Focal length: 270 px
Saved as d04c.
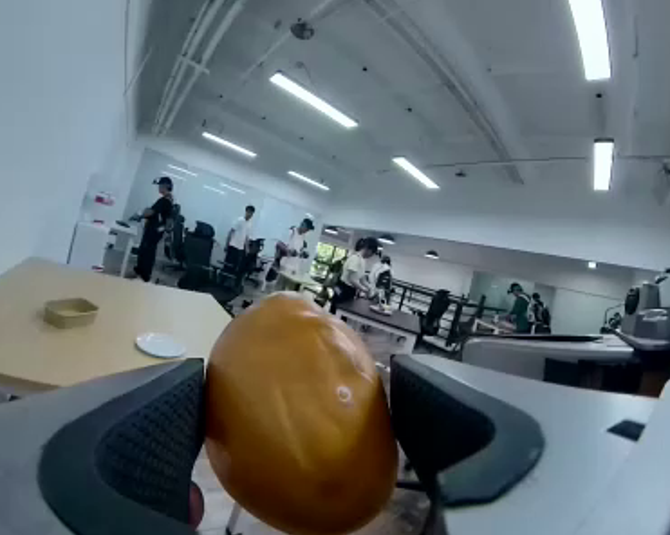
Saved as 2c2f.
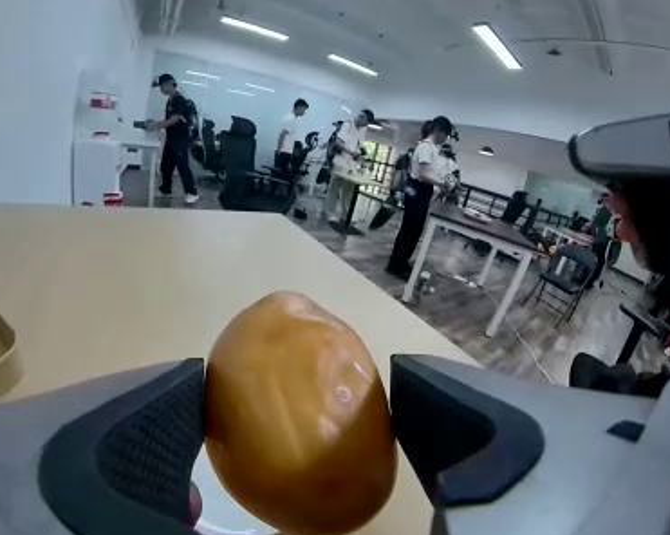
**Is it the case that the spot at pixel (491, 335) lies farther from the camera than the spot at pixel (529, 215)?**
No

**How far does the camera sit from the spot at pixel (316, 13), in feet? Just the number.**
11.5

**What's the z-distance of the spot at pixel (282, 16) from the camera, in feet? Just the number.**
11.5

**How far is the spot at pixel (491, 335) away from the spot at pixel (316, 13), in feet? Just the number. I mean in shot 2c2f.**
17.3

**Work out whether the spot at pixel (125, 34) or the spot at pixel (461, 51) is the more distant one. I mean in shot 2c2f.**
spot at pixel (461, 51)

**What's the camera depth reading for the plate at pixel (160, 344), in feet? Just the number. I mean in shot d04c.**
2.3

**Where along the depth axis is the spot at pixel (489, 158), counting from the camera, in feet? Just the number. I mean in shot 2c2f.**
15.5

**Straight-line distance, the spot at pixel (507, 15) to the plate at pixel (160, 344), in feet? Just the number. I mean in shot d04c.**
9.9

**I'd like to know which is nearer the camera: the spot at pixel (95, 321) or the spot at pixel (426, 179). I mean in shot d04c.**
spot at pixel (95, 321)

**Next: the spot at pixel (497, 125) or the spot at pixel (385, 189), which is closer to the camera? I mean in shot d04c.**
spot at pixel (497, 125)

